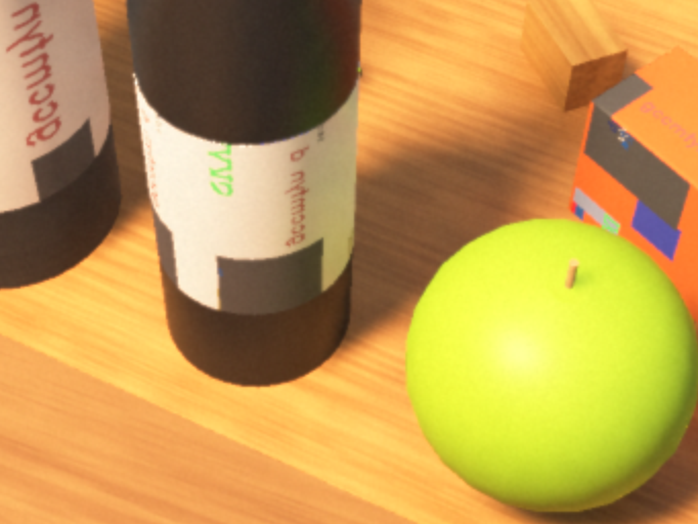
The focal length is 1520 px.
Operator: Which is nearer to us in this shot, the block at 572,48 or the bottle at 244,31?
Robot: the bottle
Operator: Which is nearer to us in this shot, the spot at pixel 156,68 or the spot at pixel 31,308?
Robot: the spot at pixel 156,68
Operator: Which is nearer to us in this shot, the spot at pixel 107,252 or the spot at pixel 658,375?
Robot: the spot at pixel 658,375
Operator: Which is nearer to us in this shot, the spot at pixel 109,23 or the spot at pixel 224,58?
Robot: the spot at pixel 224,58
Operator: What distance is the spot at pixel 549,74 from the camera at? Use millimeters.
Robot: ~550 millimetres
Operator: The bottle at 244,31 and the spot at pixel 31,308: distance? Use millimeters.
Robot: ~170 millimetres
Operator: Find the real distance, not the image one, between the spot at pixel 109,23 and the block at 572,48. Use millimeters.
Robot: ~174 millimetres
